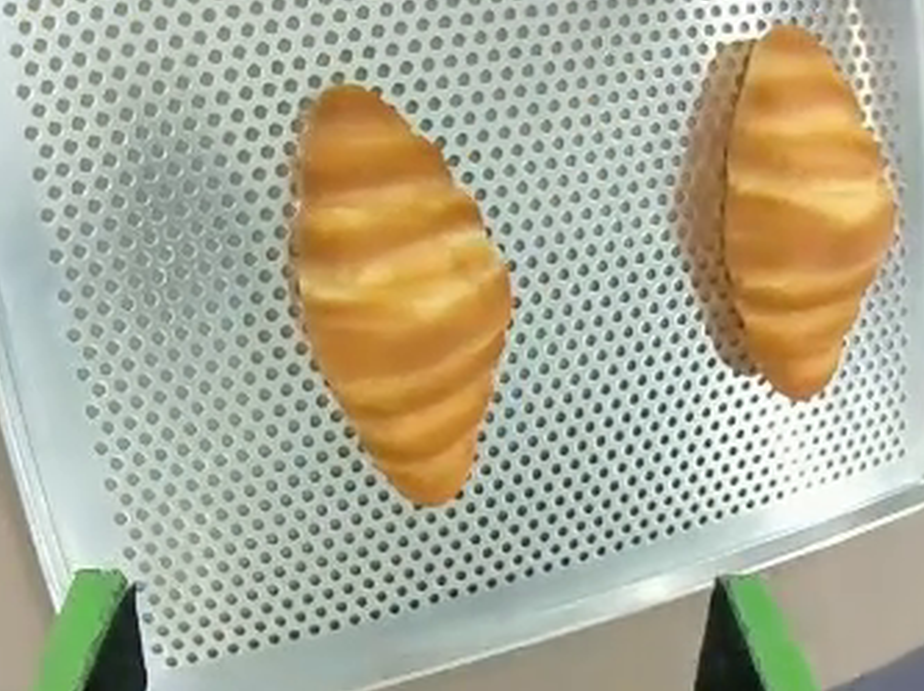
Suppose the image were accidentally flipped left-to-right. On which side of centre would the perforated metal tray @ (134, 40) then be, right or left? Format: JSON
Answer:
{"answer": "right"}
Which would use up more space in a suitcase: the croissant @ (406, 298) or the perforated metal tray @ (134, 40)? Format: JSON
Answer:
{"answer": "the perforated metal tray"}
